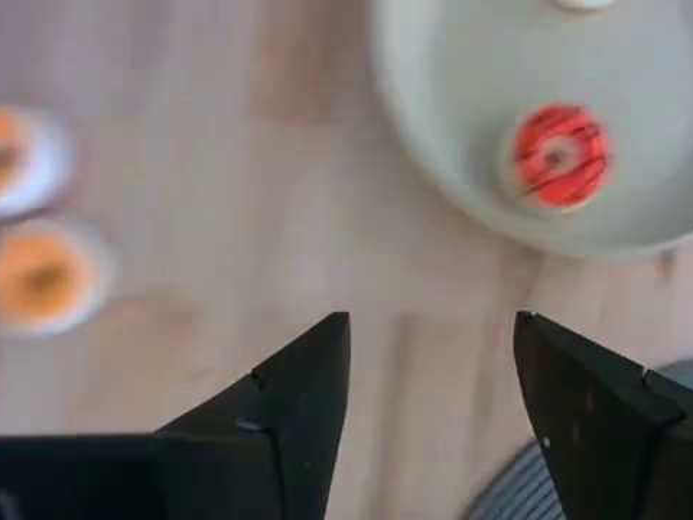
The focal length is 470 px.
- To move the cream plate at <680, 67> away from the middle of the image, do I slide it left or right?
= right
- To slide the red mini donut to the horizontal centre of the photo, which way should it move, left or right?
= left
